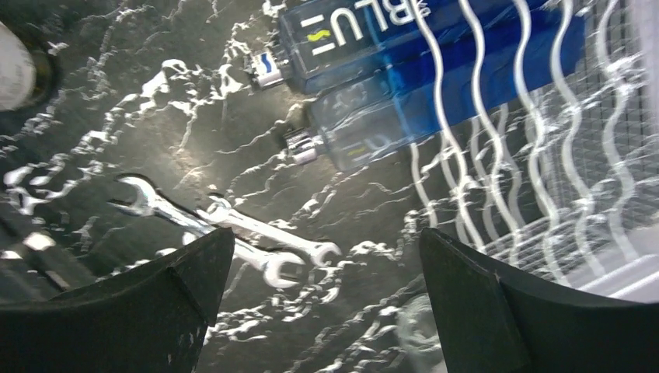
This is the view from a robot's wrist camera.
Q1. Figure out whether the dark wine bottle lies left or right of the hand.
A1. left

Q2. What's the distance to the dark wine bottle from the camera position? Answer in cm.
A2. approximately 26.5 centimetres

